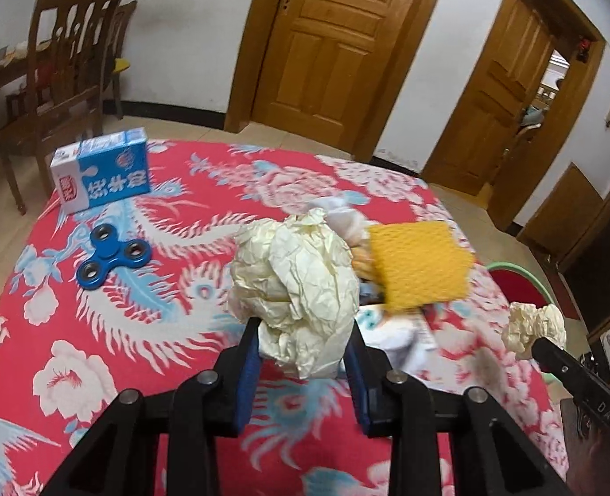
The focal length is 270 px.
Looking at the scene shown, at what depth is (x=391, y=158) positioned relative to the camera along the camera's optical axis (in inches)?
65.61

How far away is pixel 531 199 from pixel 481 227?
1.899ft

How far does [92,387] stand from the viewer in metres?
0.121

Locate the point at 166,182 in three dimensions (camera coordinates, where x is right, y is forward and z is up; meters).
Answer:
(-0.160, 0.280, 0.076)

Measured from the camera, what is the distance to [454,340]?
228 mm

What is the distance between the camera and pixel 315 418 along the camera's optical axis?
0.506 ft

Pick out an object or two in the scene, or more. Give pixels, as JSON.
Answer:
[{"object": "yellow mesh", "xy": [421, 265]}]

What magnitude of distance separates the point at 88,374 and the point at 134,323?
5.5 centimetres

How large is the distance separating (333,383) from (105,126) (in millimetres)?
2131

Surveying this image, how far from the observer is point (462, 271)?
0.661ft

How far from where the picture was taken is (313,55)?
146.9cm

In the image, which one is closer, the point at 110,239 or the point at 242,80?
the point at 110,239

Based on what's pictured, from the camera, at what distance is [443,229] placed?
226 mm

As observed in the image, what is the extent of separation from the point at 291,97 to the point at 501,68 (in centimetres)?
158.8

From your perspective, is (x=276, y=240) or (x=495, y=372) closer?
(x=276, y=240)

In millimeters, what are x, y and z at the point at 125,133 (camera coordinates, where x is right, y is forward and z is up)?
(-188, 222, 122)

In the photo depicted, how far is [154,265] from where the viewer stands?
0.664 ft

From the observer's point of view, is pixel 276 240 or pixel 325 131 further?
pixel 325 131
